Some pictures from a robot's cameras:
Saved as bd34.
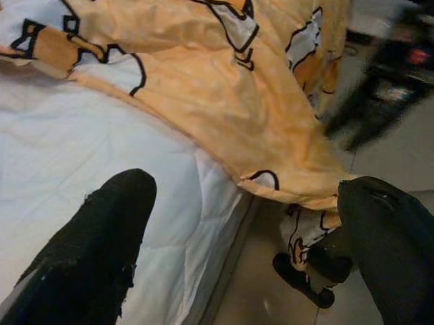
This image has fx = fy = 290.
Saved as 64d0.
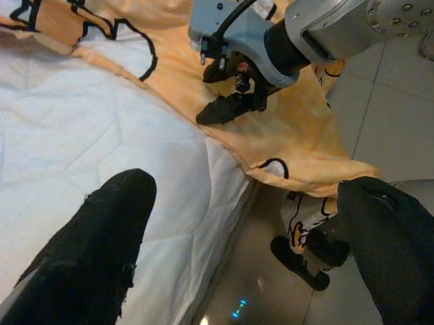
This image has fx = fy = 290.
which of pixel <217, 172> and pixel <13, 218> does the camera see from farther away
pixel <217, 172>
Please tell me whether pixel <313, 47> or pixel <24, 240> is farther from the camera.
pixel <24, 240>
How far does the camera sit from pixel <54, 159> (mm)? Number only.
310
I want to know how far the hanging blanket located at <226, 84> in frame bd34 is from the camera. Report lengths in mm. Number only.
396
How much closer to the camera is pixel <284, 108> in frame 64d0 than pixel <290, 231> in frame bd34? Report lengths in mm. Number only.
104
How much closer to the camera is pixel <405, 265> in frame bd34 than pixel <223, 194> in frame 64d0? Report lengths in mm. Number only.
297
